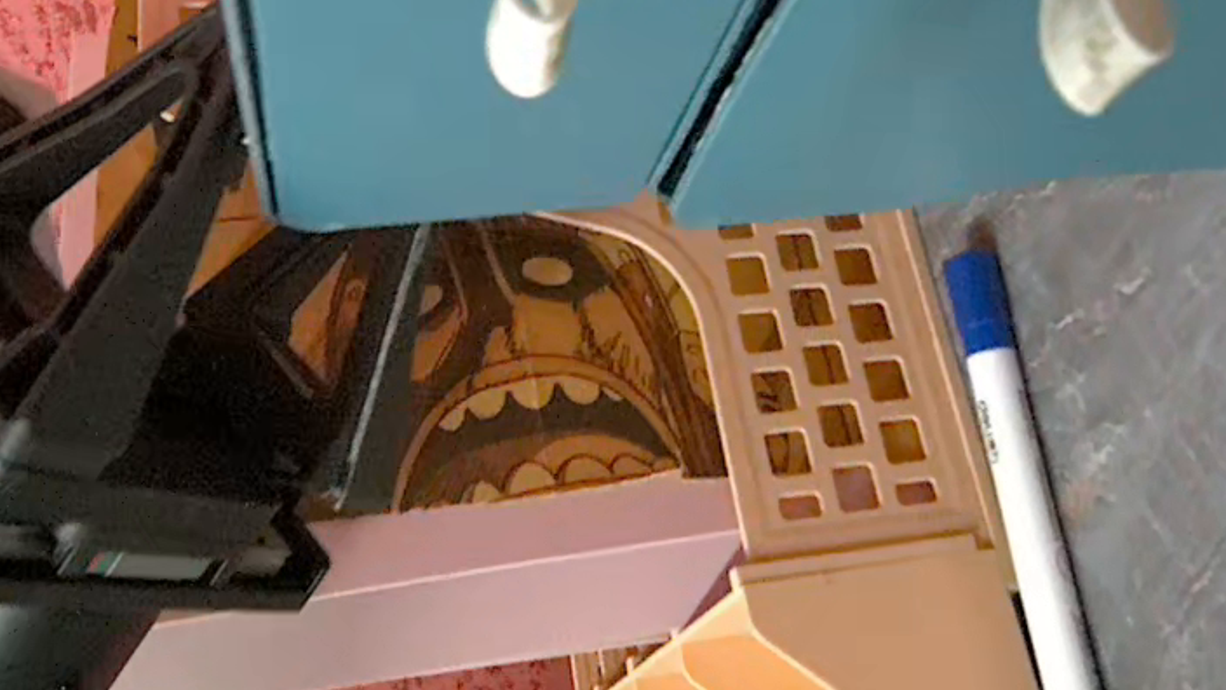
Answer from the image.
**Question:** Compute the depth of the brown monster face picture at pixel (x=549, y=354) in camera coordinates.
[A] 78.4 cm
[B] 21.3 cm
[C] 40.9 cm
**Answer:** [C]

